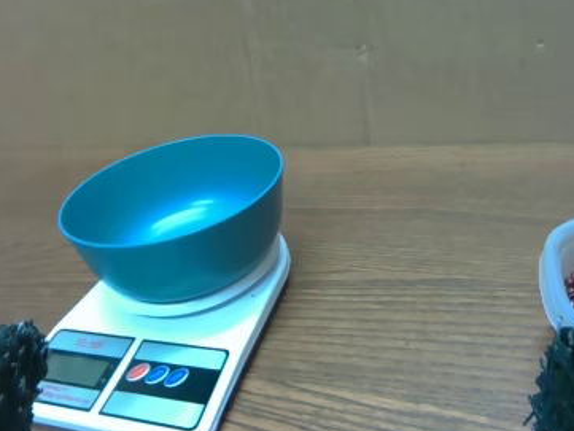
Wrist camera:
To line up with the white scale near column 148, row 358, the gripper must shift left.
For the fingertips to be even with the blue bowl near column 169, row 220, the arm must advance 32.2 cm.
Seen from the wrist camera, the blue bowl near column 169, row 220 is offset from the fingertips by 11.6 cm left.
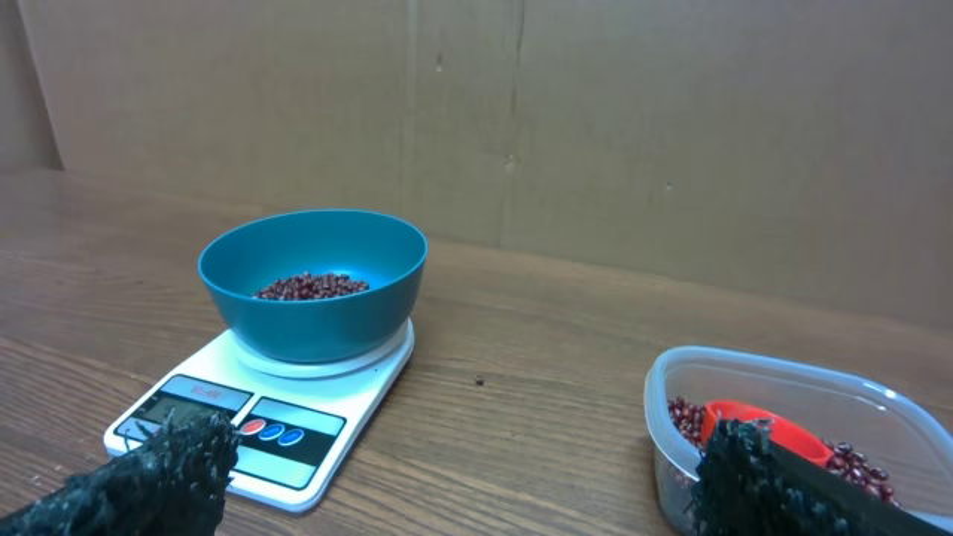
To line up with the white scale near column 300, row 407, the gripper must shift left.
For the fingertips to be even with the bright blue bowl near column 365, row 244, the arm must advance 34.1 cm.
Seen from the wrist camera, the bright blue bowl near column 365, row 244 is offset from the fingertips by 10.1 cm left.
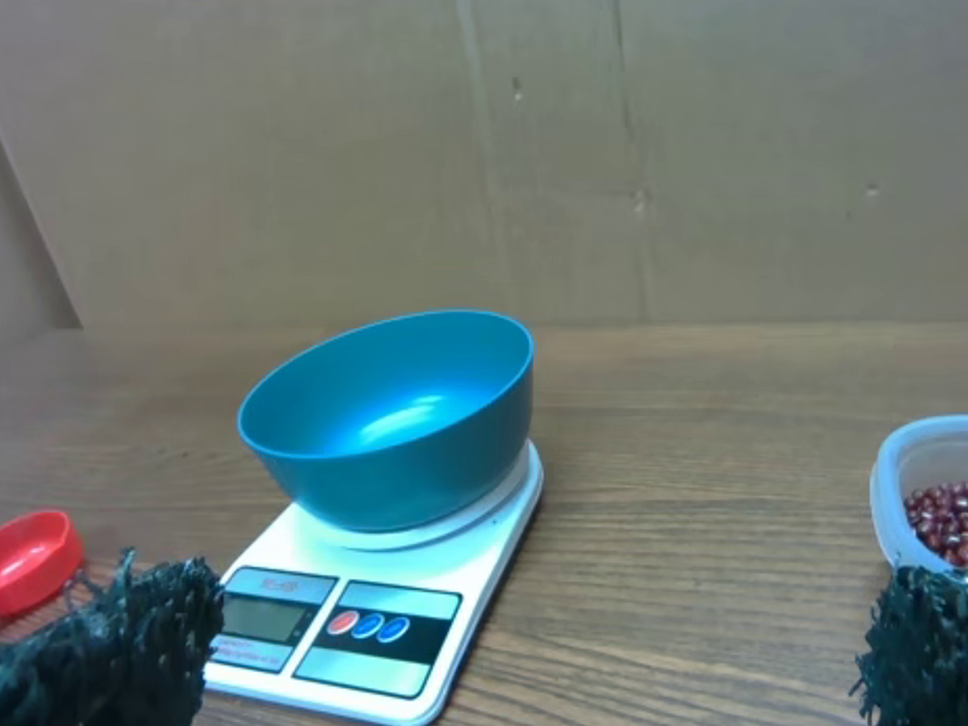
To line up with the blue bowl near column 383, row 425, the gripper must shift left.
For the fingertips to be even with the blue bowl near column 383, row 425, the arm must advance 32.1 cm.
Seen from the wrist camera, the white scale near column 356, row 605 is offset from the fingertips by 10.0 cm left.
